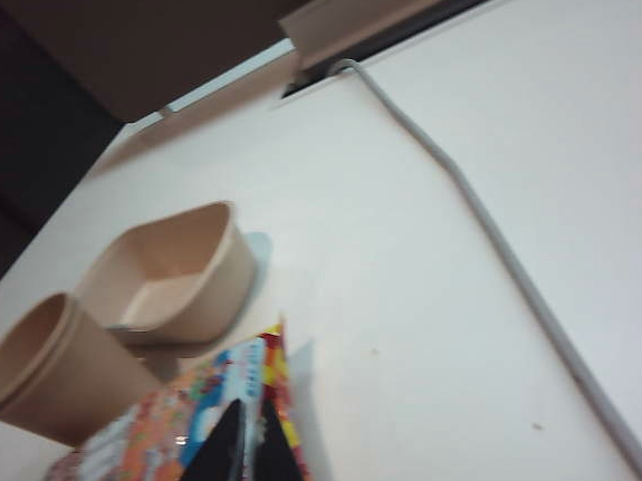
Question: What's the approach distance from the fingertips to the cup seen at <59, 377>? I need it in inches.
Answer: 4.7 in

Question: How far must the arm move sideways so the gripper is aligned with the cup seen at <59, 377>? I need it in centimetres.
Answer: Left 11.8 cm

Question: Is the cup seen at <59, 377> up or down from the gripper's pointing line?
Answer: Down

